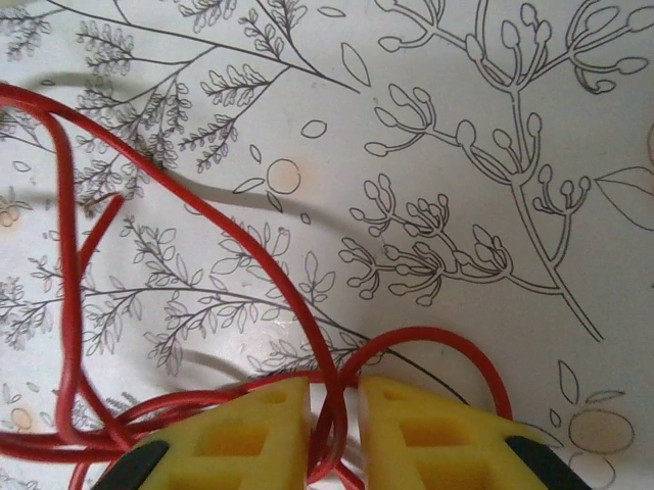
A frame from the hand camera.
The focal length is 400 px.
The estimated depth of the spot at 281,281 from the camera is 103mm.
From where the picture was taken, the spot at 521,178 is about 85mm away.
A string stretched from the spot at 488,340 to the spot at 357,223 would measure 41mm.
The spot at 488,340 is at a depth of 92mm.
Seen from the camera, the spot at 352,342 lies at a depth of 101mm.
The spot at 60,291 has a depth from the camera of 125mm.
